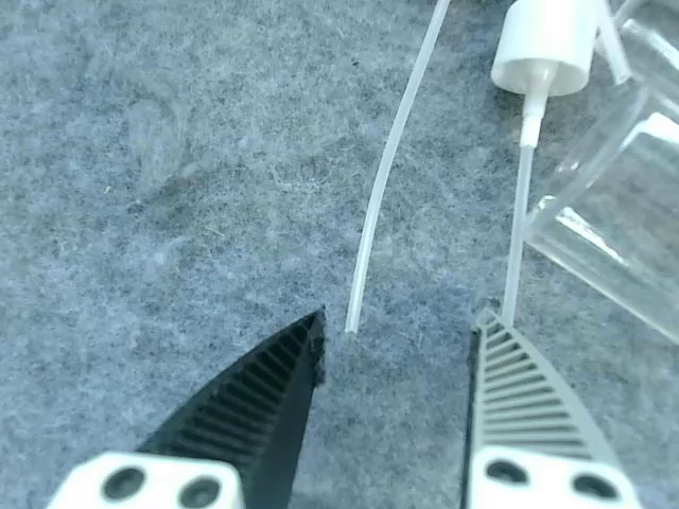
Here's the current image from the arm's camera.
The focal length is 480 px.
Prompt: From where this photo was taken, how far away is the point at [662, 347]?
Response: 14.9 centimetres

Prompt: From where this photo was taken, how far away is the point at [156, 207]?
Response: 17.1 centimetres

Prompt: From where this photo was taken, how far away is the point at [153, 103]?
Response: 17.7 centimetres

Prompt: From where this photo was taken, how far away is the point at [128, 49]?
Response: 18.1 centimetres

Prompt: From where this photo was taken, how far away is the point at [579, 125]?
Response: 16.0 centimetres

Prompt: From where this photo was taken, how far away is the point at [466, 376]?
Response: 15.8 centimetres

